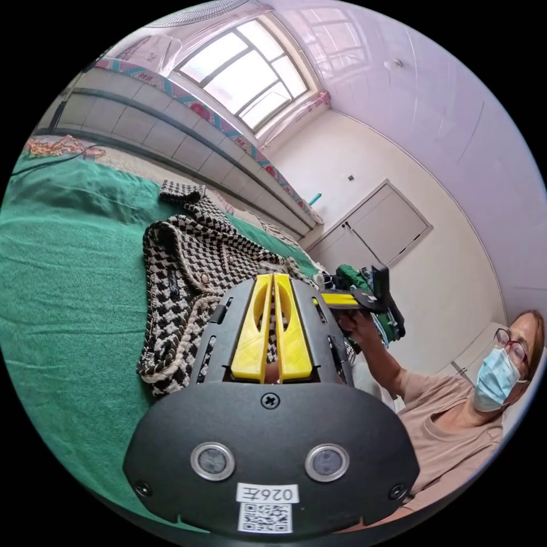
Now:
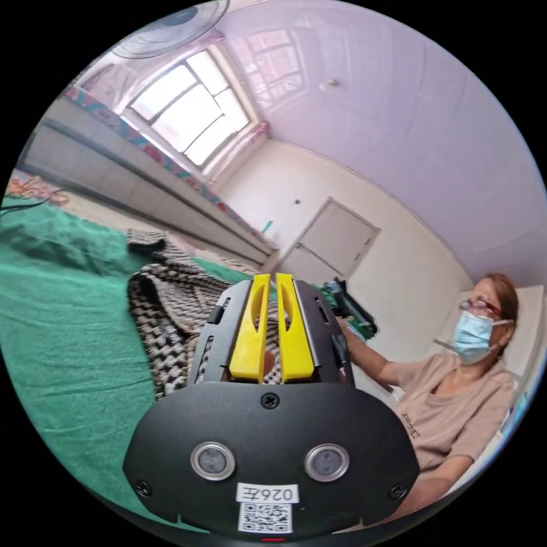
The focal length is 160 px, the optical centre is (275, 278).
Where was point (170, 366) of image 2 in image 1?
[168, 321]
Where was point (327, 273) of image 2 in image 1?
[369, 259]
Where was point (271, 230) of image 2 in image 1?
[319, 203]
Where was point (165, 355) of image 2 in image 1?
[167, 309]
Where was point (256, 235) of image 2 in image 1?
[302, 205]
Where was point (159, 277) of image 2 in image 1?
[184, 229]
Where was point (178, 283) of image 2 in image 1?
[204, 238]
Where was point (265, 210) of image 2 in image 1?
[315, 181]
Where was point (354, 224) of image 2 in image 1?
[407, 215]
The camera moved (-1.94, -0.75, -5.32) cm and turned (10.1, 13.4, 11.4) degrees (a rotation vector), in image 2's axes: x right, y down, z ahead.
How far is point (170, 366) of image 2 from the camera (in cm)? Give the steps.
In image 1: (168, 321)
Lens distortion: too large to triangulate
Estimated depth ~ 21.6 cm
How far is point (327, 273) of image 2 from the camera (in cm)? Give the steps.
In image 1: (369, 259)
Lens distortion: too large to triangulate
Estimated depth ~ 303.4 cm
